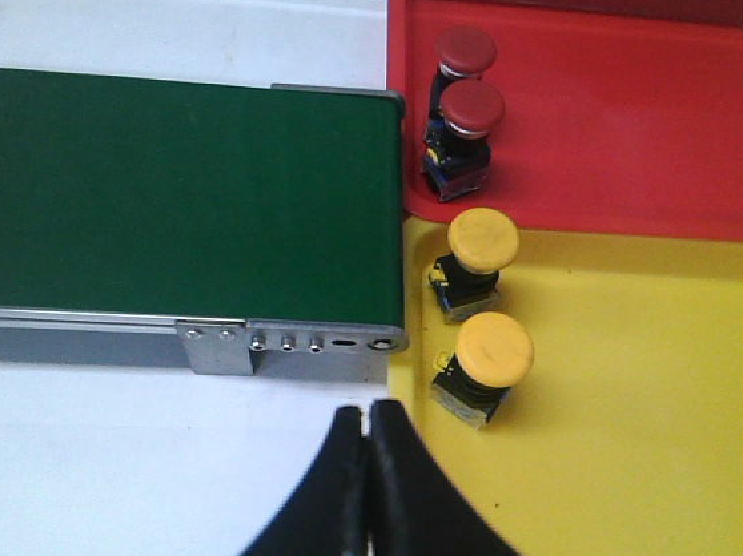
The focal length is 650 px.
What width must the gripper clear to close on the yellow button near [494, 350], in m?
0.037 meters

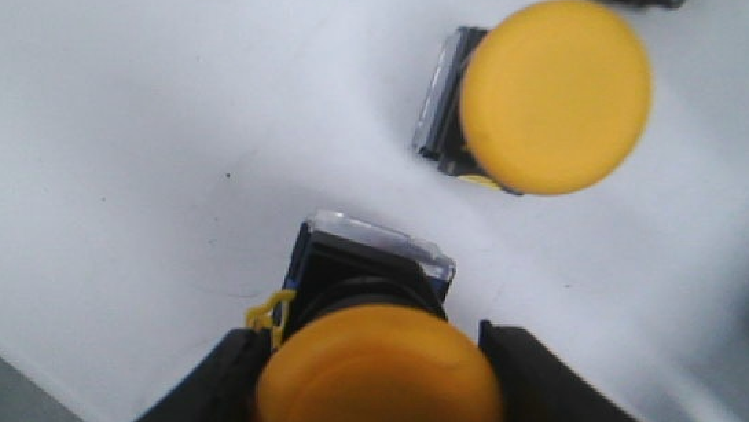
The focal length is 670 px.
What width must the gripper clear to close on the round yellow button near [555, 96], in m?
0.038 meters

